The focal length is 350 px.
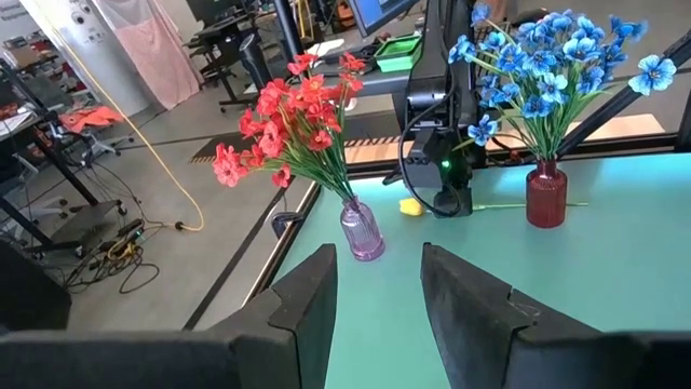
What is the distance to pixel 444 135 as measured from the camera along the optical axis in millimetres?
513

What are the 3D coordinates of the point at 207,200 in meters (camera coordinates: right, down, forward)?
(-1.147, 0.021, 2.842)

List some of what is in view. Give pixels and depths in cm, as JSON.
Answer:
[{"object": "red vase", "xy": [545, 195], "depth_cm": 54.4}]

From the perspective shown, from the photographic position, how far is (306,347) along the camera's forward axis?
2.51 inches

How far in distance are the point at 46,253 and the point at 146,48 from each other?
3.501m

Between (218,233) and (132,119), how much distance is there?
4080 millimetres

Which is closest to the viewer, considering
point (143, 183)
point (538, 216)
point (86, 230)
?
point (538, 216)

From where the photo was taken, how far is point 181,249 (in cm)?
241.4

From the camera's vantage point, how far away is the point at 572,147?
0.653 m

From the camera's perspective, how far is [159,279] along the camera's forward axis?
87.02 inches

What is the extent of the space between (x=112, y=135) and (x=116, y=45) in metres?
1.363

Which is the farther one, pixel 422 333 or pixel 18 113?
pixel 18 113

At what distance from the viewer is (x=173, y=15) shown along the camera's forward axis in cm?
516.5

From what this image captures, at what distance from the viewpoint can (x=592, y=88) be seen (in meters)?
0.388

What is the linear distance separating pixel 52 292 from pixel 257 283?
2.298 meters

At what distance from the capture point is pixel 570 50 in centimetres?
36.8

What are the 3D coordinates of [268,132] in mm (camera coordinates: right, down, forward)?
(-106, -86, 459)

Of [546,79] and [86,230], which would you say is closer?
[546,79]
